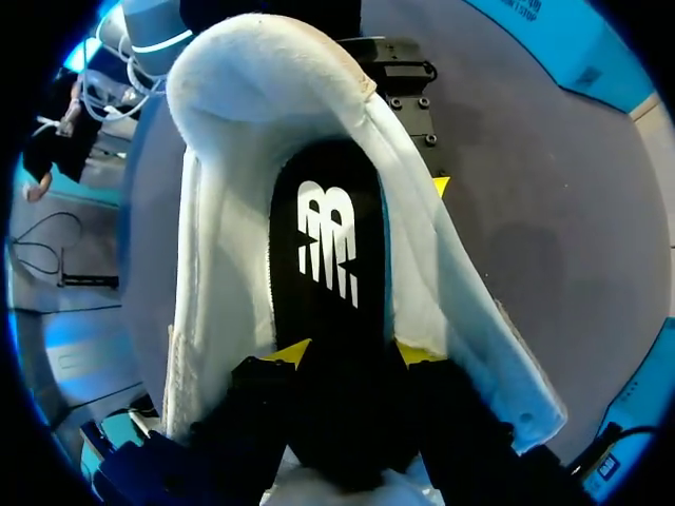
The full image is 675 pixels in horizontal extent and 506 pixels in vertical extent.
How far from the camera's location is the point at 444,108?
0.128 meters

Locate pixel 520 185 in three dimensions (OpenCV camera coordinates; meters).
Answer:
(0.120, -0.053, 0.118)

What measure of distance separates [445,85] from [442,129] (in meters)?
0.051

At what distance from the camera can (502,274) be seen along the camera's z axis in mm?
120

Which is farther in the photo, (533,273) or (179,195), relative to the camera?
(179,195)

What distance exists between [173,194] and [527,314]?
1.077 feet

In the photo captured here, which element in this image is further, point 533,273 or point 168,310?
point 168,310

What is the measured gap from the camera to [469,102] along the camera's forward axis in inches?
4.89

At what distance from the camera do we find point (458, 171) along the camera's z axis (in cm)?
12.6

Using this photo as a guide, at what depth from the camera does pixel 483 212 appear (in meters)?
0.123

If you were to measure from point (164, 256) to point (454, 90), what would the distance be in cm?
30.7

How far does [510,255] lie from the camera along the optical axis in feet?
0.390

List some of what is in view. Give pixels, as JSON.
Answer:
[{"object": "black insole", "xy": [327, 254]}]

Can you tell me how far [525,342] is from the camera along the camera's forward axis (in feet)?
0.367

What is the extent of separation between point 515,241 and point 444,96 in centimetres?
12.2

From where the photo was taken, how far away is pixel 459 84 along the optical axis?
0.126 metres

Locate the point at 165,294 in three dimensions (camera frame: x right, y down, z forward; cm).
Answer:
(-19.0, 3.6, 16.4)

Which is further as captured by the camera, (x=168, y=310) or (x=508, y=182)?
(x=168, y=310)
